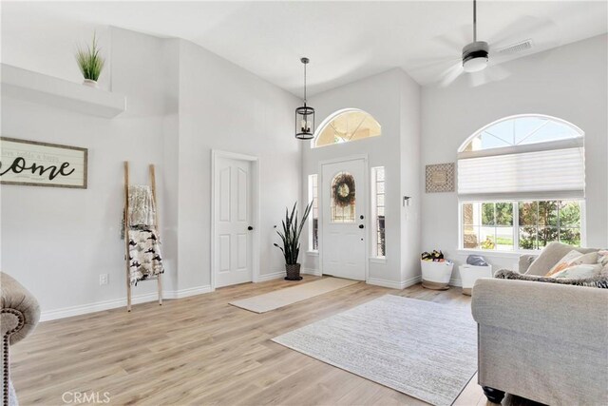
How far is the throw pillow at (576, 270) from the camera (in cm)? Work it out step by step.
Endpoints: (553, 274), (599, 272)
Actual size ≈ 27.2 cm
Apparent size = √((599 - 553)² + (274 - 272)²) = 46 px
Focal length ≈ 320 px
Distance = focal length × actual size / apparent size = 320 × 27.2 / 46 = 189.2 cm
